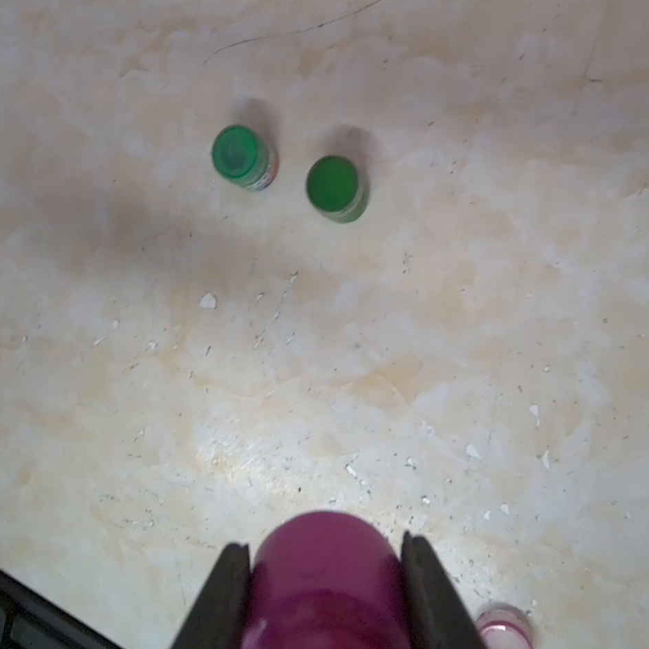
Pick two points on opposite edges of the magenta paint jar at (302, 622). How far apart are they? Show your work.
Actual size ~ 2.6 cm
Opposite edges: (246, 622), (406, 622)
Apparent size = 406 - 246 = 160 px
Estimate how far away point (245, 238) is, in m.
0.327
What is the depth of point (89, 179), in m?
0.362
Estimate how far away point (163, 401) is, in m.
0.345
